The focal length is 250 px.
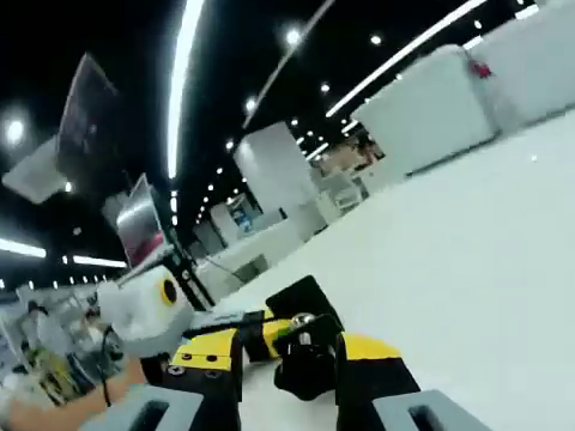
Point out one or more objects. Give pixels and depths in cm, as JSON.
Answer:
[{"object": "knob", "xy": [306, 358], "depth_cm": 11.6}]

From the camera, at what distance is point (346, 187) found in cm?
336.5

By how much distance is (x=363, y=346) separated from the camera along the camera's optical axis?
0.085 metres

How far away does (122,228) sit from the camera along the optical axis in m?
0.842

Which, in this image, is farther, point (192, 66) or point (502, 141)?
point (192, 66)

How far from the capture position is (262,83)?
3.771 meters

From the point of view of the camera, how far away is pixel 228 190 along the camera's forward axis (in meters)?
5.284

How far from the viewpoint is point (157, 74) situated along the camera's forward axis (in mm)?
2350

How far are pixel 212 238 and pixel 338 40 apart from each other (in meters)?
4.633

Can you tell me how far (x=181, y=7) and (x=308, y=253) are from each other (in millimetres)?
2600

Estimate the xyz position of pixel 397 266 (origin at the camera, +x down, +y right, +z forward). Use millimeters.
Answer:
(55, 118, 252)

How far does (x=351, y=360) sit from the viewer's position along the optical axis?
75 millimetres

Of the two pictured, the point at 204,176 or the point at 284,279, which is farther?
the point at 204,176

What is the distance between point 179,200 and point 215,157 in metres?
1.226

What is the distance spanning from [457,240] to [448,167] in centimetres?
43.0

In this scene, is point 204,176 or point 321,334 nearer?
point 321,334

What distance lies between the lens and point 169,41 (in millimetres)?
2004

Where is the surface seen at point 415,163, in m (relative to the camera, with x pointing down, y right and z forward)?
(-0.167, 0.410, 0.730)
